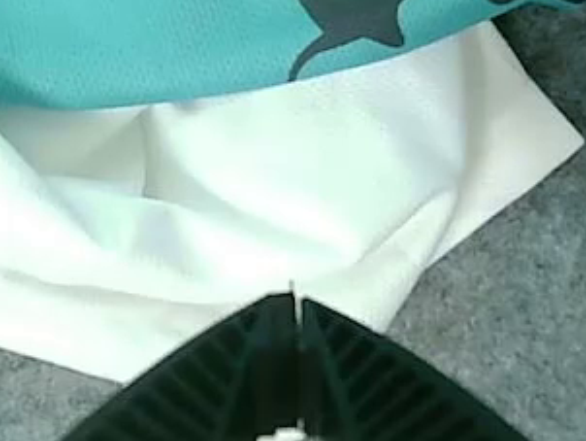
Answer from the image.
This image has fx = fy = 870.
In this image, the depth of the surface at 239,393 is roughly 11.1 centimetres.
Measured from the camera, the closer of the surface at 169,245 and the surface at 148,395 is the surface at 148,395.
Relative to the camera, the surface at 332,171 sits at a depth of 17.2 centimetres.
